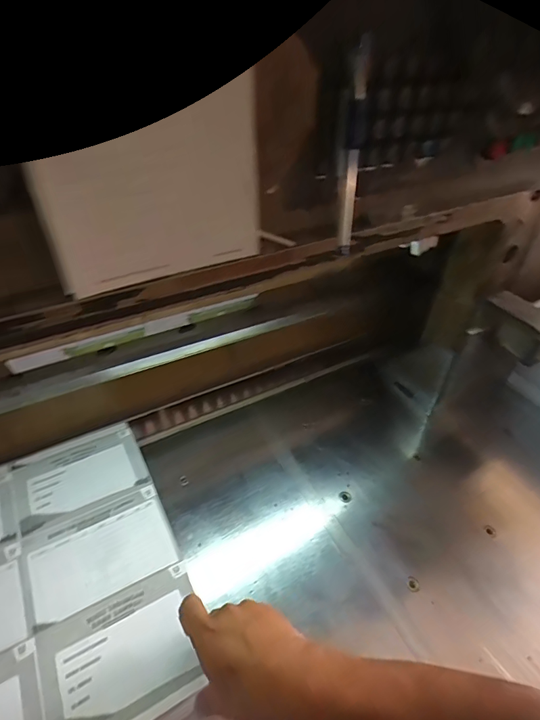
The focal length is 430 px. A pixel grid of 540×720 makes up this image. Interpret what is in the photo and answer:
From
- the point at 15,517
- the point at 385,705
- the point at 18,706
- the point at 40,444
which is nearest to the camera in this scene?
the point at 385,705

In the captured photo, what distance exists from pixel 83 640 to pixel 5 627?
8.0cm

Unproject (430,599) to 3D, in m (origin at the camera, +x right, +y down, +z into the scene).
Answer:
(0.189, 0.283, 0.505)

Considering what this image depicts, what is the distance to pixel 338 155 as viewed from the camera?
0.312 metres

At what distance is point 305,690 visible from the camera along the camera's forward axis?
0.319 meters

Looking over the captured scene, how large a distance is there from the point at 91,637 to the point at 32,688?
0.186 ft

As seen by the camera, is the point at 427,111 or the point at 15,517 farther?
the point at 15,517

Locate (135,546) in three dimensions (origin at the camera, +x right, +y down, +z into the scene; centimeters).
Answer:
(-15.3, 21.1, 48.3)

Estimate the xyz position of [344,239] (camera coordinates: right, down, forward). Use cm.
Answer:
(6.1, -9.8, 34.9)

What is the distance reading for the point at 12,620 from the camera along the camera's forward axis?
42.5cm

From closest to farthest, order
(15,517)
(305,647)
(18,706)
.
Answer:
(305,647) → (18,706) → (15,517)

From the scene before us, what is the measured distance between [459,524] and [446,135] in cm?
48.9

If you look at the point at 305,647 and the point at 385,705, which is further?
the point at 305,647

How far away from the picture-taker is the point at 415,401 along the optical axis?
0.747 m

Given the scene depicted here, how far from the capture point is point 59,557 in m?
0.471

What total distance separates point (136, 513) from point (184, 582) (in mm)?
101

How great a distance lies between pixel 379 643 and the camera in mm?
485

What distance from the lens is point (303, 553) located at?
0.545m

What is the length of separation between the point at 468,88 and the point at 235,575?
54.2 cm

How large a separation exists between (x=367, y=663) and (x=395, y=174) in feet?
1.283

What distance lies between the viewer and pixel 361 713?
1.006 feet

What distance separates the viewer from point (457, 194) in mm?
411

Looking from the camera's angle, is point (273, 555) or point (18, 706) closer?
point (18, 706)
